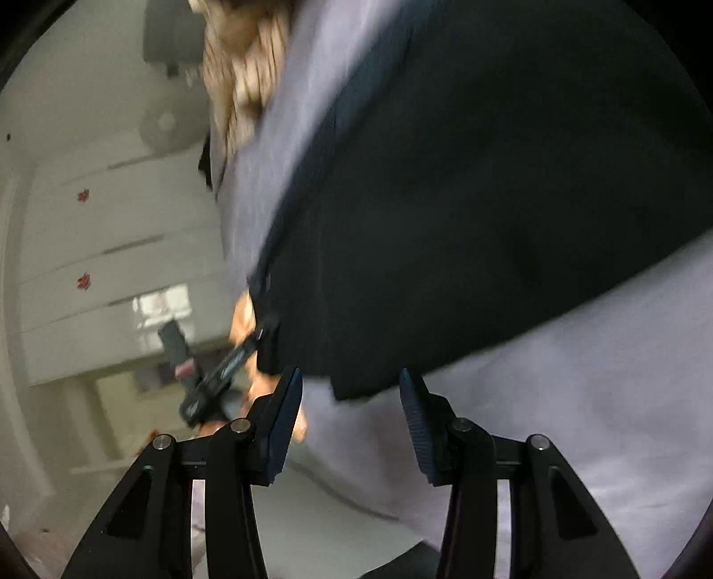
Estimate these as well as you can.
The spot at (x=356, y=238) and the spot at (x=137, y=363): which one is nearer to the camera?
spot at (x=356, y=238)
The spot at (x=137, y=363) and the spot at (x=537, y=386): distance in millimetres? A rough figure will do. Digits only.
2183
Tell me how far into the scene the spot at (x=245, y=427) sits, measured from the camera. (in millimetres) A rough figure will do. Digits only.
74
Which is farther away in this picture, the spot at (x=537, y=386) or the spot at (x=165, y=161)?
spot at (x=165, y=161)
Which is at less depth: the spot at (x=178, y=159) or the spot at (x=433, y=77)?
spot at (x=433, y=77)
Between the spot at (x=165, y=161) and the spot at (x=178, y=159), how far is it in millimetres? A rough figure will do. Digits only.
115
